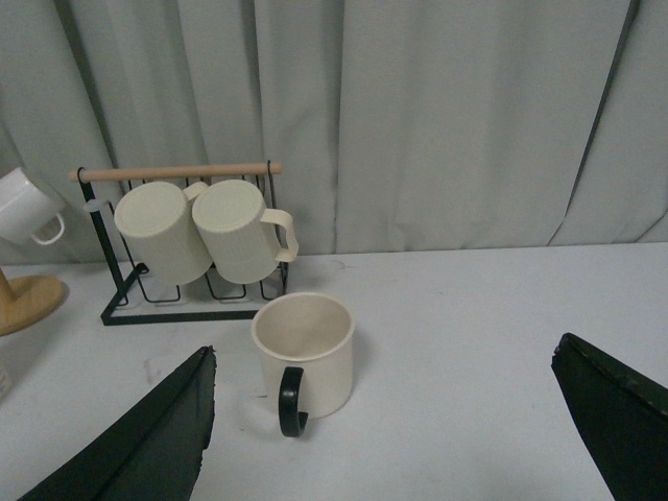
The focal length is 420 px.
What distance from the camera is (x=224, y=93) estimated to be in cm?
48.3

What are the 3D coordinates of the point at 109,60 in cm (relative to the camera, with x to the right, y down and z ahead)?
(-25.9, -22.5, 47.2)

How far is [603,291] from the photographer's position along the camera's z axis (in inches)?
21.35

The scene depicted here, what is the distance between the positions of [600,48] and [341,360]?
0.442m

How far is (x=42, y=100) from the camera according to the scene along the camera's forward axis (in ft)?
1.581

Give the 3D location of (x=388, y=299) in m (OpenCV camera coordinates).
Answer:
(0.071, 0.057, 0.542)

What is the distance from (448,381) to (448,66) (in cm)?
34.9

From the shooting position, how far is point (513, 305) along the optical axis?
524 mm

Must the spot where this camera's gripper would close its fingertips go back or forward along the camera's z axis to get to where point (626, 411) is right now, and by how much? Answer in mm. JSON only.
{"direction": "back", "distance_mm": 26}

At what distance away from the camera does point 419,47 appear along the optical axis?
46.1 centimetres

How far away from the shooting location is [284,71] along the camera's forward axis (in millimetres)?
471

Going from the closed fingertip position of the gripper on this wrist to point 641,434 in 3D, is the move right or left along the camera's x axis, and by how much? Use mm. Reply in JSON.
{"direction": "right", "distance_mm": 45}

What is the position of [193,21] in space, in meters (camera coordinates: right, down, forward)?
(-0.150, -0.250, 0.439)

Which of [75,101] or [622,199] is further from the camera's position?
[622,199]

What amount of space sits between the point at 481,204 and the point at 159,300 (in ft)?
1.494

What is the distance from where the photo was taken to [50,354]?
47.5 cm

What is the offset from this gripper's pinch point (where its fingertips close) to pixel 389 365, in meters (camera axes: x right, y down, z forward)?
(0.051, 0.095, 0.343)

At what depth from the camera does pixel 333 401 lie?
1.269 ft

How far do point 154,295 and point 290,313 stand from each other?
9.09 inches

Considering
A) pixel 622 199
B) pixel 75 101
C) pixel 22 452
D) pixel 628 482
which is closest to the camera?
pixel 628 482

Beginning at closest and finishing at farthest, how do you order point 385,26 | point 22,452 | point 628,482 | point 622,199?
point 628,482, point 22,452, point 385,26, point 622,199

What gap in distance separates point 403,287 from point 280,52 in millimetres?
326

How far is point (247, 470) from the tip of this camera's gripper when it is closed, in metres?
0.304

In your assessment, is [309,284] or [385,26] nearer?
[385,26]

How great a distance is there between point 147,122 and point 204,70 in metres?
0.097

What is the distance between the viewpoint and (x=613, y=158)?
53.2 cm

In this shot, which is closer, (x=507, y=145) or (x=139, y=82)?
(x=139, y=82)
